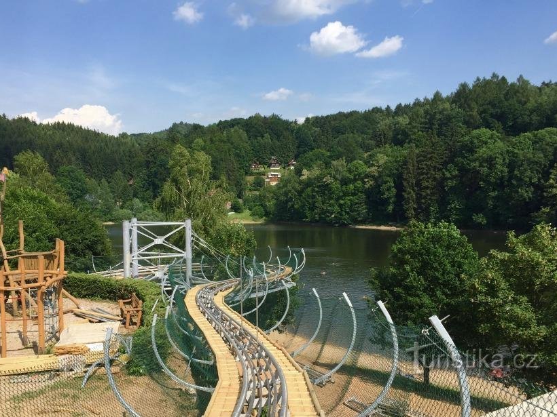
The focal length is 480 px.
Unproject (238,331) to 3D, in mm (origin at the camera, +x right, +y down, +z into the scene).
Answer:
(-889, 2693, 10401)

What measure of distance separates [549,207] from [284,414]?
4678 centimetres

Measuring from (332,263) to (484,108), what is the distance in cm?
5475

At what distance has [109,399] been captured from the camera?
353 inches

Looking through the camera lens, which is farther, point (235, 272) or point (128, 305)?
point (235, 272)

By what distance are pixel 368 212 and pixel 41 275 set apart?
56535 millimetres

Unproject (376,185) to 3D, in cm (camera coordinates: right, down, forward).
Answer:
(1333, -314, 6551)

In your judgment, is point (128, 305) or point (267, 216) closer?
point (128, 305)

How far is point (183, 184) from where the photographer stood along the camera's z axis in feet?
107

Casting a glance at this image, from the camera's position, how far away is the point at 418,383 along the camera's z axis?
8932mm

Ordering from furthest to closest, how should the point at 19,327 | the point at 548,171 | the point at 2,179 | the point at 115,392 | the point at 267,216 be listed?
the point at 267,216, the point at 548,171, the point at 19,327, the point at 2,179, the point at 115,392

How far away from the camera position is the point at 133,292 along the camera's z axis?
55.9ft

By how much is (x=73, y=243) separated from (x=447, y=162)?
159 feet

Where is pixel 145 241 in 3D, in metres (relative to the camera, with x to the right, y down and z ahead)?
(-13.49, 3.37, 47.59)

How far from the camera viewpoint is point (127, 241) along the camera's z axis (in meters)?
19.0

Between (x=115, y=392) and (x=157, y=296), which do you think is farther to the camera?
(x=157, y=296)

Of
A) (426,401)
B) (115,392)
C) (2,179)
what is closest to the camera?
(115,392)

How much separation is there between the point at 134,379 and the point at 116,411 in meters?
1.37

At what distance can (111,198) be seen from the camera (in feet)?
256

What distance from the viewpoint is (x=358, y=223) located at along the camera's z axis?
65845 millimetres

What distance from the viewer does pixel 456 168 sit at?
5959cm

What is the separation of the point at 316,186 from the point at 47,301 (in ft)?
189

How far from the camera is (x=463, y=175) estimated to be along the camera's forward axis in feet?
192
